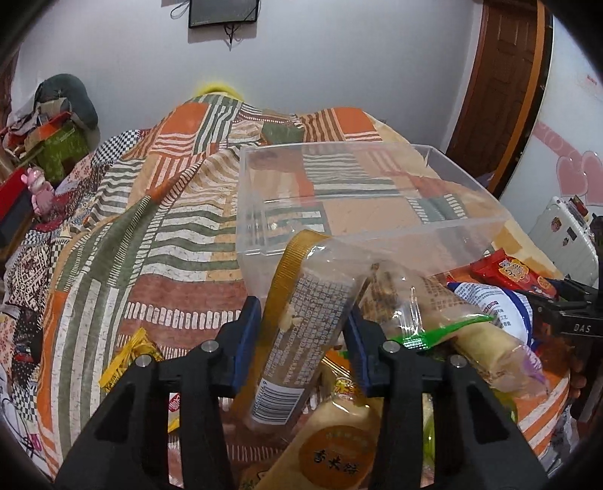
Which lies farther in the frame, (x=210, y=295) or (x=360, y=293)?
(x=210, y=295)

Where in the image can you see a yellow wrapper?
(127,357)

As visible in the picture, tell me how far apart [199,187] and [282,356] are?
306 mm

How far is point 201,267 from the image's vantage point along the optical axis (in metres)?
0.21

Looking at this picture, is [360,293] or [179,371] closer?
[179,371]

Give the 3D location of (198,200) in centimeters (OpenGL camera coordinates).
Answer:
(-13.8, 5.7, -28.2)

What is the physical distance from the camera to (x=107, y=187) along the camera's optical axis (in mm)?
354

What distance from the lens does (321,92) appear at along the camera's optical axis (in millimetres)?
1357

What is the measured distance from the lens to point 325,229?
241 millimetres

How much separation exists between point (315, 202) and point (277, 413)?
9.10 inches

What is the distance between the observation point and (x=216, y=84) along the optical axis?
1123 mm

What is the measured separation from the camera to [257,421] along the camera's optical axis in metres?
0.10

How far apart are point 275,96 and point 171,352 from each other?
1570mm

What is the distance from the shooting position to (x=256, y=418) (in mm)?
96

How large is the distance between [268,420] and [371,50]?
187.4cm

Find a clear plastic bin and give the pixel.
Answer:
(339, 196)

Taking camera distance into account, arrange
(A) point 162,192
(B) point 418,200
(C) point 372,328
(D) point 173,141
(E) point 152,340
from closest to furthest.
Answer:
(C) point 372,328, (E) point 152,340, (A) point 162,192, (B) point 418,200, (D) point 173,141

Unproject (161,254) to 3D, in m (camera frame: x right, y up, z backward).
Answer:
(-0.145, -0.011, -0.208)

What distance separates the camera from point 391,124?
1.67 m
